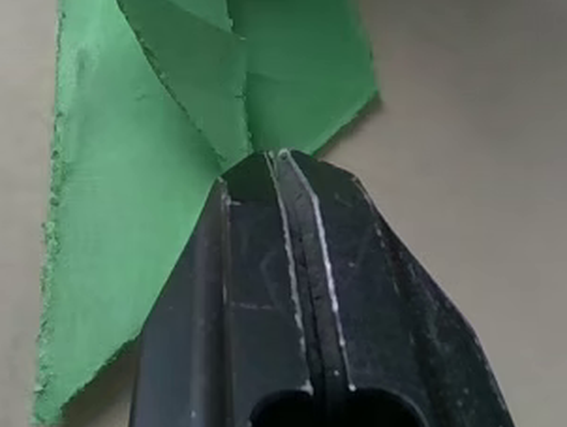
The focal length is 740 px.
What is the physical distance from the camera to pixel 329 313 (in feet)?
0.211

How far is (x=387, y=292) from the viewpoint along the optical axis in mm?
68

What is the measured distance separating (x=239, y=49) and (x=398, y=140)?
0.124ft

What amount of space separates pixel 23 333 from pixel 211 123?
47 millimetres

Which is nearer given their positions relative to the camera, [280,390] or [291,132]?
[280,390]

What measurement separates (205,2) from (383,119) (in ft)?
0.145

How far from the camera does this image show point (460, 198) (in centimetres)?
15.5

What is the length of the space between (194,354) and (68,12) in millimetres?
102

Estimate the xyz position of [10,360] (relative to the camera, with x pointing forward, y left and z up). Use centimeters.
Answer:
(11.2, 4.1, -2.2)

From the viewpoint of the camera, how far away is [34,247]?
120 mm

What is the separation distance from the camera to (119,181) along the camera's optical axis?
0.127 m

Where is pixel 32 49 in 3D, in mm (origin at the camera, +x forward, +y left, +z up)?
(137, 48, 31)

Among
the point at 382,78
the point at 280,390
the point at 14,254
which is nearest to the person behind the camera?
the point at 280,390

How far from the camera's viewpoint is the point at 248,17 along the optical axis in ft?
0.516

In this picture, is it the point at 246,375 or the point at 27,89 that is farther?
the point at 27,89

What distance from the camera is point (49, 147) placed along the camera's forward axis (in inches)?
5.05

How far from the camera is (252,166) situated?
0.089 m

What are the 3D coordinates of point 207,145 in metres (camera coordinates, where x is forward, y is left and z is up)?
(0.129, 0.013, 0.012)

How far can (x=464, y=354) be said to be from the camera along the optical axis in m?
0.067

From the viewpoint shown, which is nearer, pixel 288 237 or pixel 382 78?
pixel 288 237

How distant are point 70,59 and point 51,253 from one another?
0.040m

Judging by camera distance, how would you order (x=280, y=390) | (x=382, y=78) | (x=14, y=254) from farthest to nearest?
(x=382, y=78)
(x=14, y=254)
(x=280, y=390)
